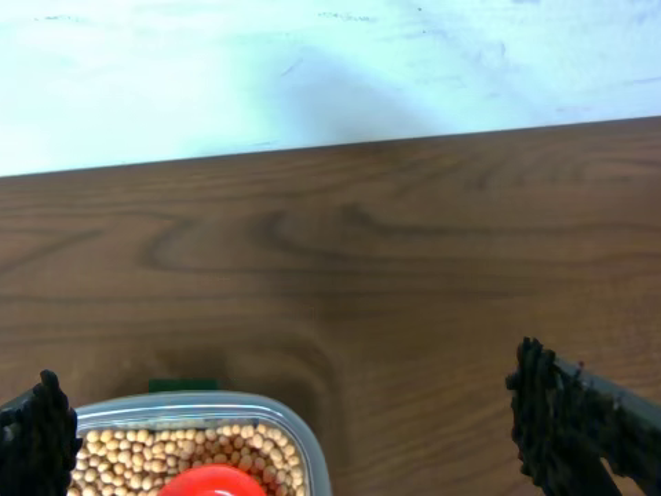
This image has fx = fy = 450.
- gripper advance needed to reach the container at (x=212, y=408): 106 millimeters
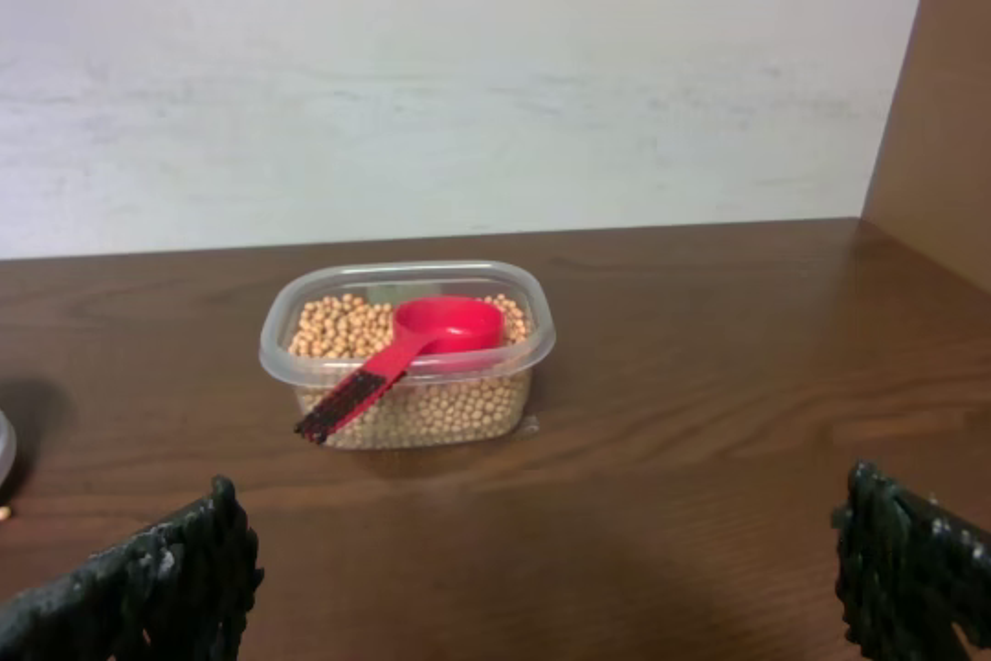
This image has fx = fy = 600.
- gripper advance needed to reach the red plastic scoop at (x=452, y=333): 250 millimeters
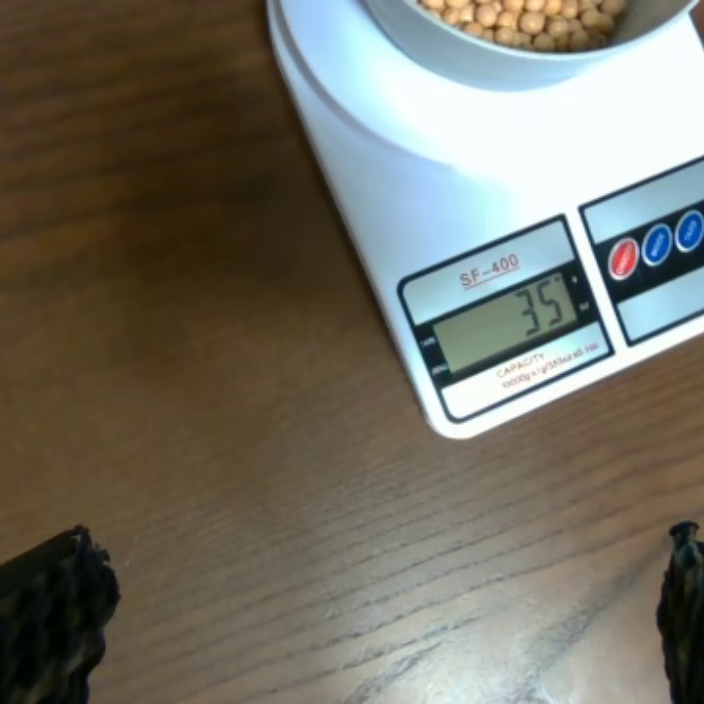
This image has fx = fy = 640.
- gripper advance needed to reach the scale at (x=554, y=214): 157 millimeters
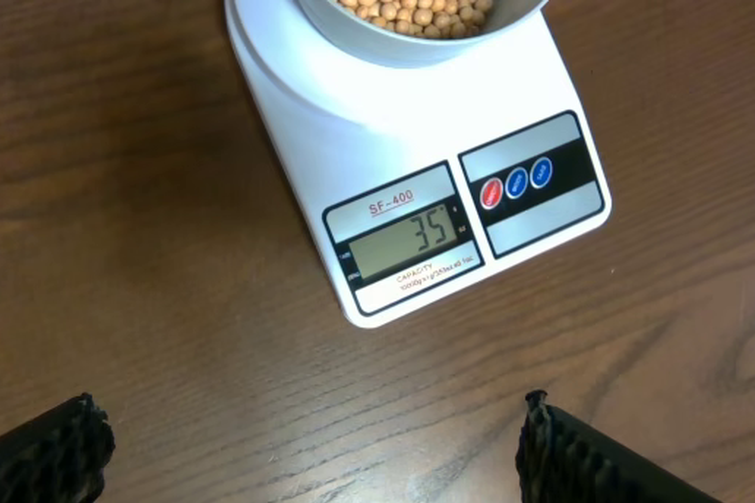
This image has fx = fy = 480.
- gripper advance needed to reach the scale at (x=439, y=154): 158 millimeters
